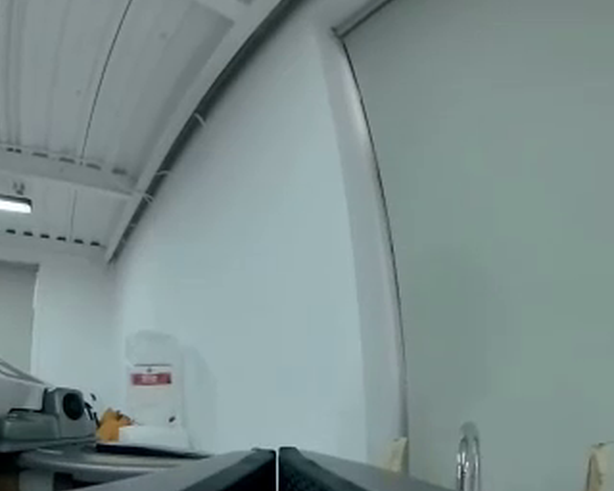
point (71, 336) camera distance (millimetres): 2897
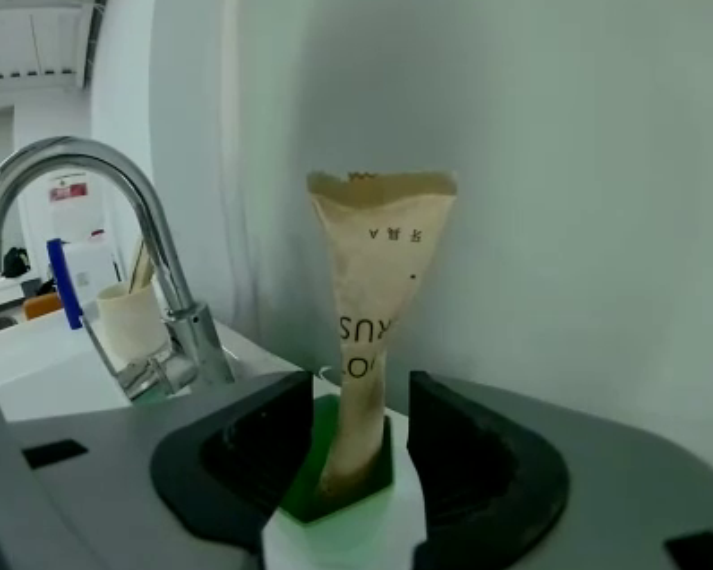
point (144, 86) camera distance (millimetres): 301
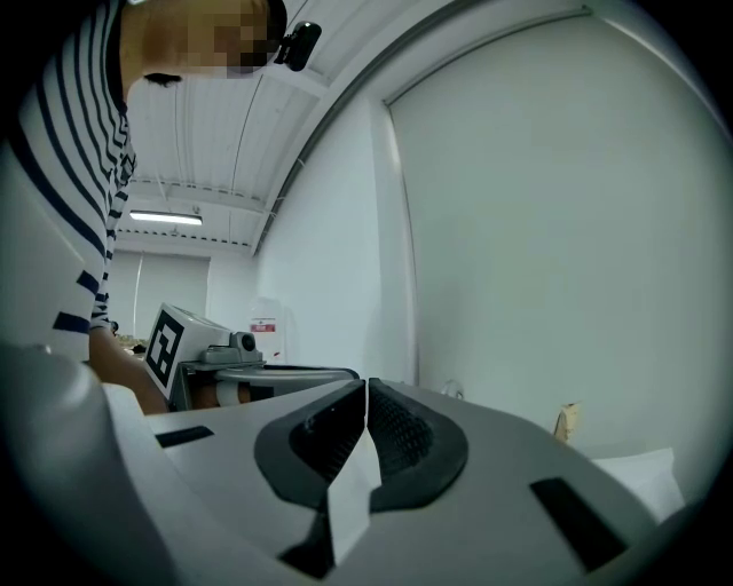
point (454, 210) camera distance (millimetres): 521
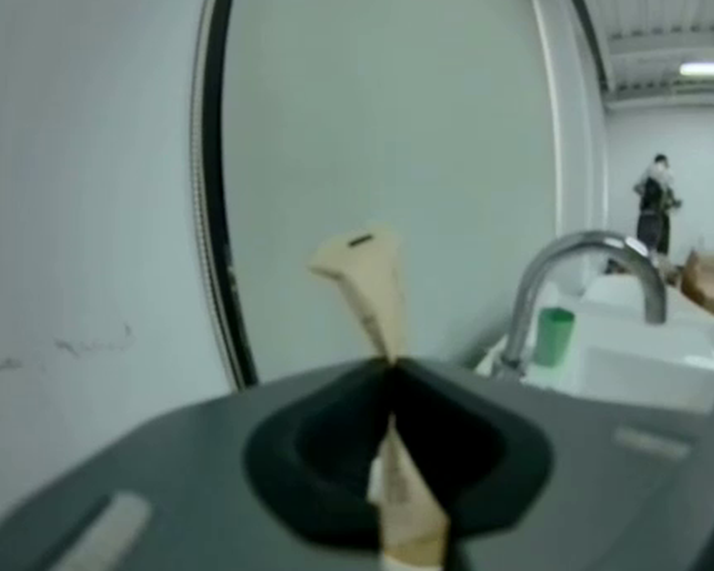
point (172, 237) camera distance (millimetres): 220
